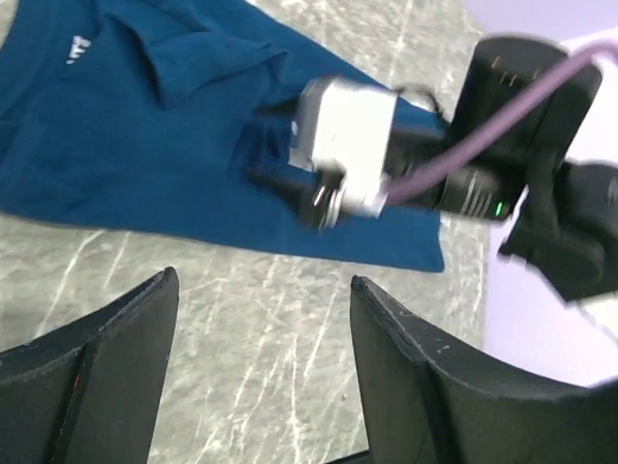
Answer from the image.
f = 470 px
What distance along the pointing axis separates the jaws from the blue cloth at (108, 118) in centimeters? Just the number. 19.7
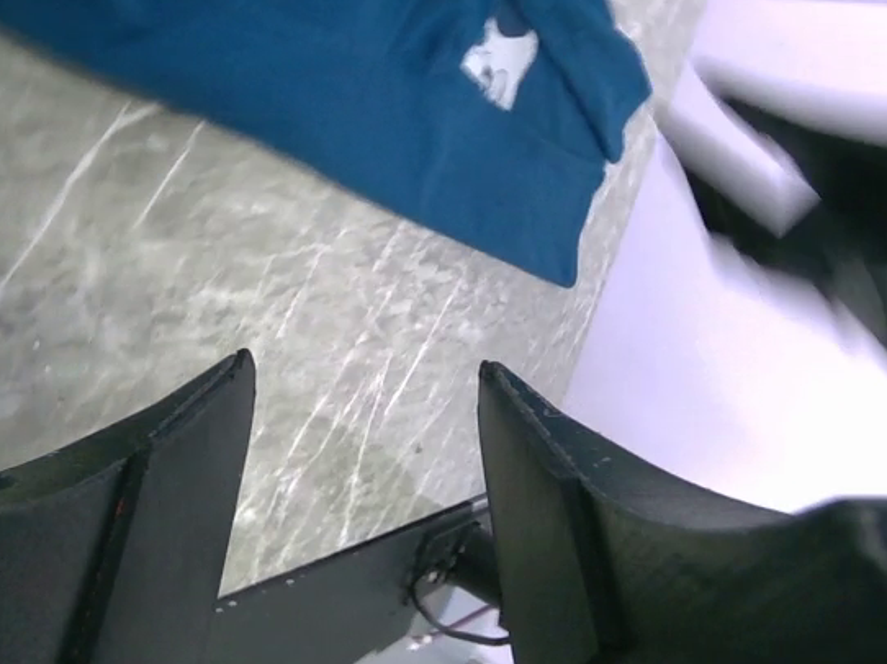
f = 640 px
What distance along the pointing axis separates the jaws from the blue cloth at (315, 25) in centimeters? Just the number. 16.6
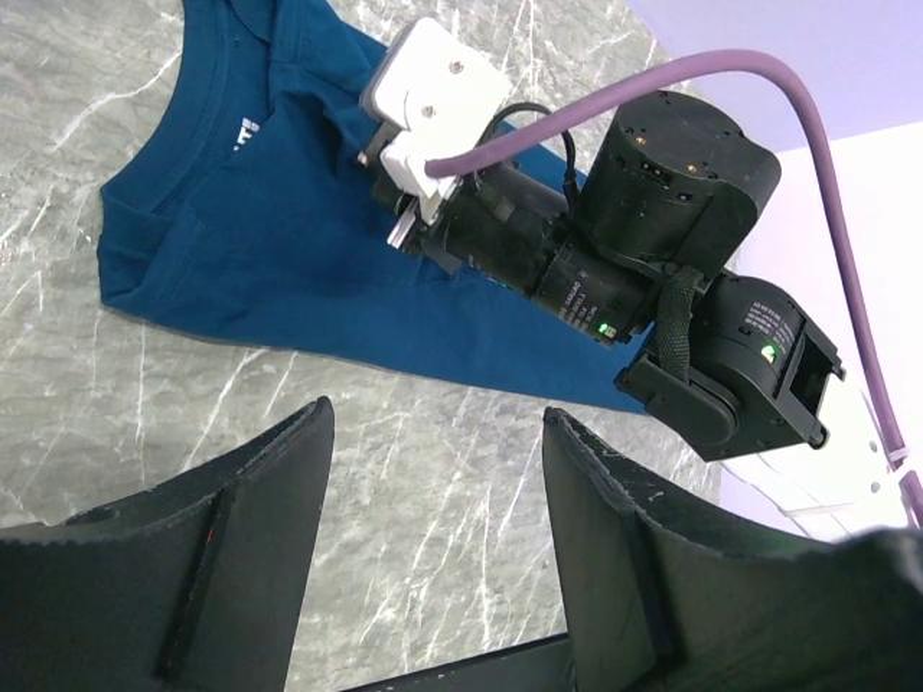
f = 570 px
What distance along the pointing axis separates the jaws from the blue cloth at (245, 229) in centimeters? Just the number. 18.6
